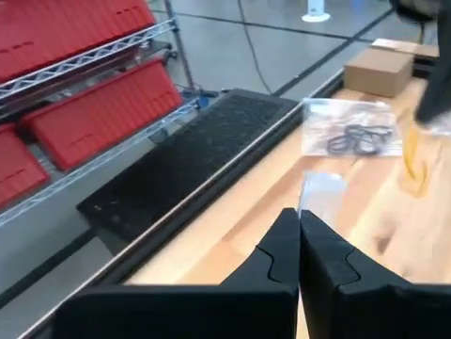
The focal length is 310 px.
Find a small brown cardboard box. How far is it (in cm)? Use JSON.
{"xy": [378, 72], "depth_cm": 58.3}
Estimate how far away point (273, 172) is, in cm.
47.1
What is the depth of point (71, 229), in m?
1.413
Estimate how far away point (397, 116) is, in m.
0.546
